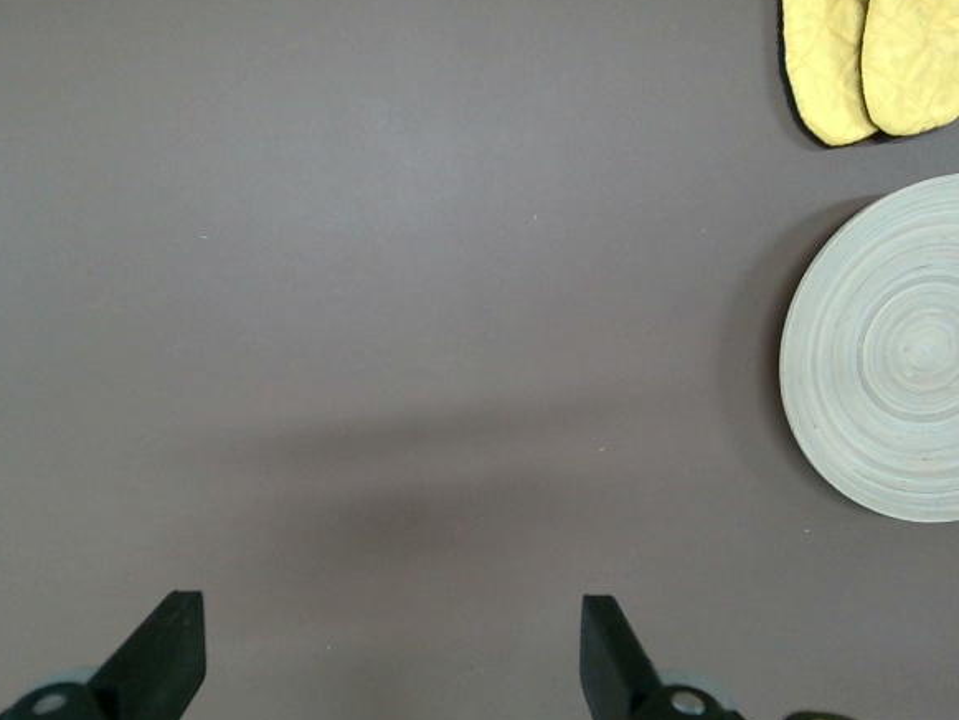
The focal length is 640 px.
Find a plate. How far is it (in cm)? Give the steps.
Location: (869, 354)
Opposite edges: (869, 207), (869, 507)
Size in the image = 507 - 207 = 300 px
Physical size ≈ 25.8 cm
Distance from the camera = focal length · physical size / size in the image = 640 · 25.8 / 300 = 55.0 cm
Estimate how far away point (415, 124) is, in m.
0.527
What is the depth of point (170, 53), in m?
0.514
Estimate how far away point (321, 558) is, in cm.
57.8
